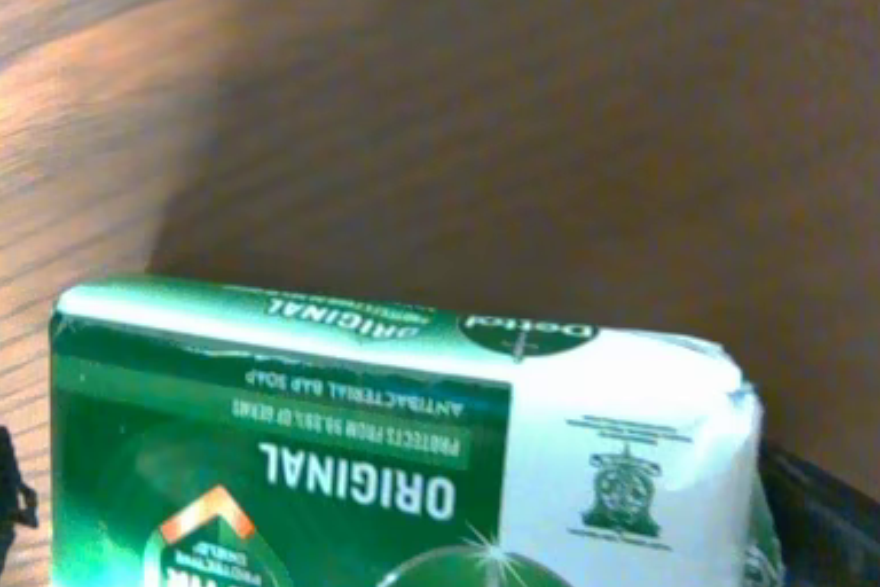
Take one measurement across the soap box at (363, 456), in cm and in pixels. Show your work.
True size ≈ 8.0 cm
Opposite edges: (53, 456), (755, 456)
Size in pixels = 755 - 53 = 702 px
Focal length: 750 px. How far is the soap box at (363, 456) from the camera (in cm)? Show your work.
Depth = focal length * true size / size in pixels = 750 * 8.0 / 702 = 8.5 cm
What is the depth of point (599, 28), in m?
0.099
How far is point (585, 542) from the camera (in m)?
0.074
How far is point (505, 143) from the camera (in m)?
0.104
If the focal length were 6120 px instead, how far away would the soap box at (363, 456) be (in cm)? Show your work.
Depth = focal length * true size / size in pixels = 6120 * 8.0 / 702 = 69.7 cm
